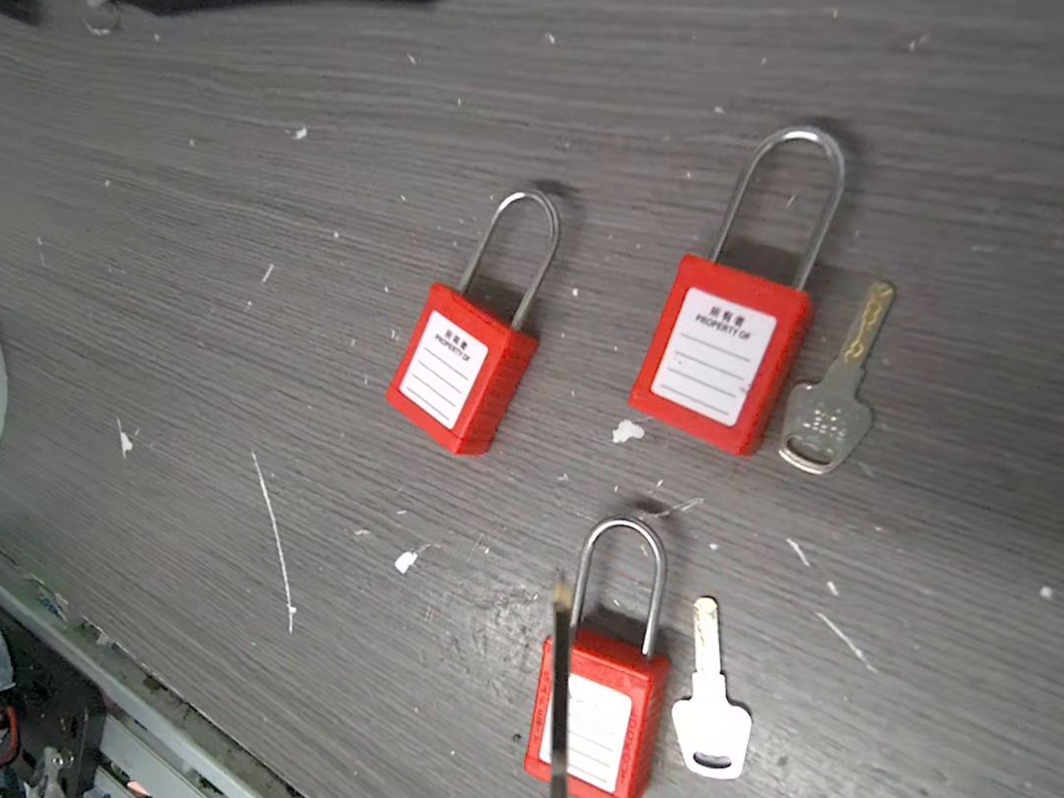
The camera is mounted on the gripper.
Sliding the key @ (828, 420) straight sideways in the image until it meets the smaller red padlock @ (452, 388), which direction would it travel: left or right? left
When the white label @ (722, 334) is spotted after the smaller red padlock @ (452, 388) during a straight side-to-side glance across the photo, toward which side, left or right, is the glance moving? right
